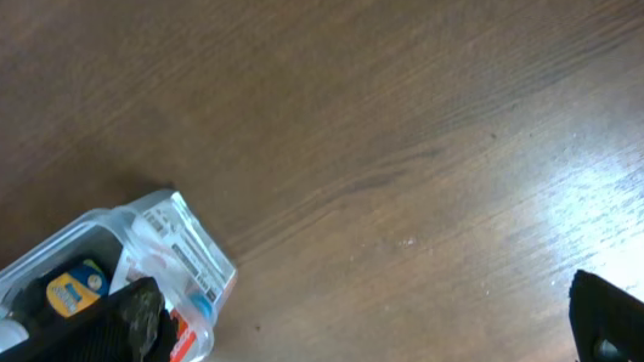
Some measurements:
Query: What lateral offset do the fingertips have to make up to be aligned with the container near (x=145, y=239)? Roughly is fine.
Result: 15 centimetres to the left
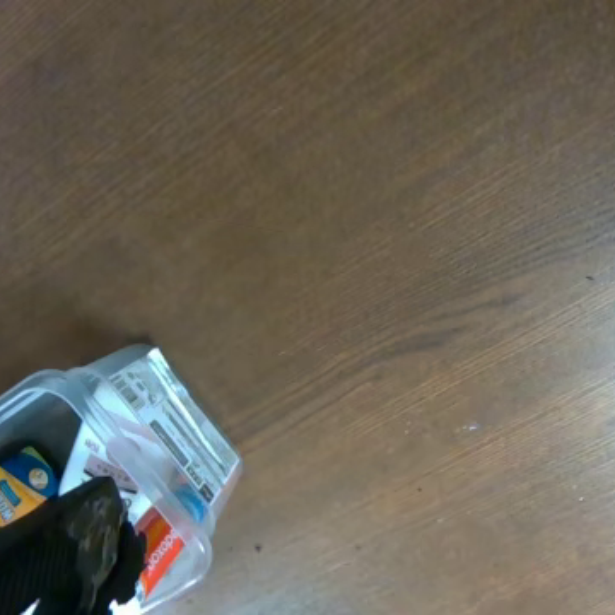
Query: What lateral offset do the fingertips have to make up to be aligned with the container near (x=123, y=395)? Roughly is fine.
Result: 15 centimetres to the left
